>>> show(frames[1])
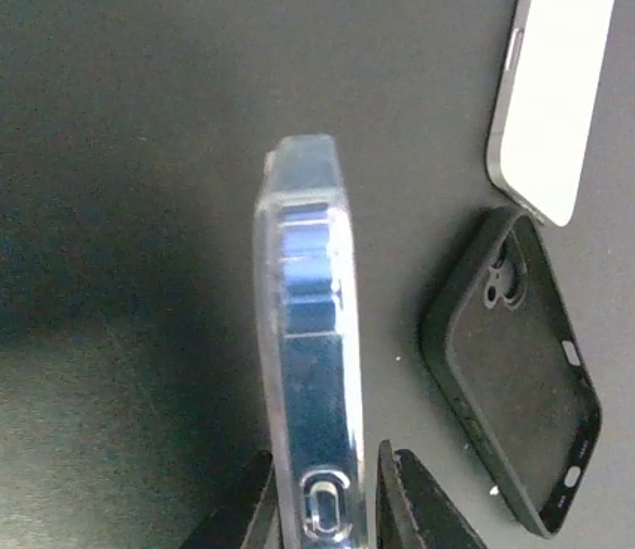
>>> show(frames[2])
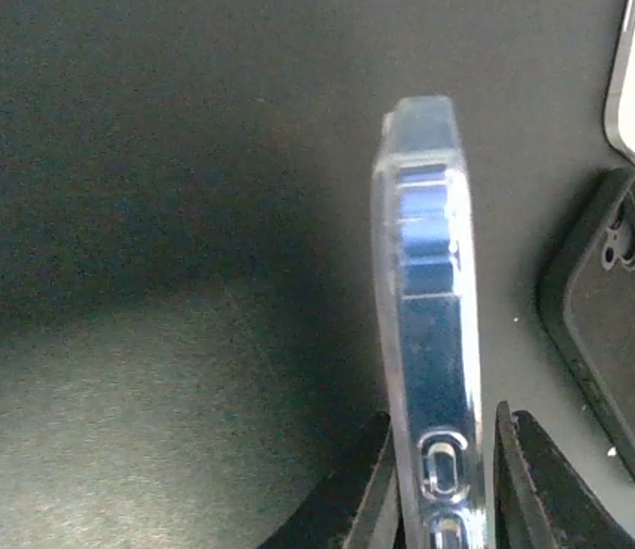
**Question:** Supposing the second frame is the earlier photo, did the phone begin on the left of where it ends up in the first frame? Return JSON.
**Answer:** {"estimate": "no"}

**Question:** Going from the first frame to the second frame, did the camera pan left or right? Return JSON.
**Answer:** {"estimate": "left"}

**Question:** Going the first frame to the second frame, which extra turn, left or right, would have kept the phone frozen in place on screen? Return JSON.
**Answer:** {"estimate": "right"}

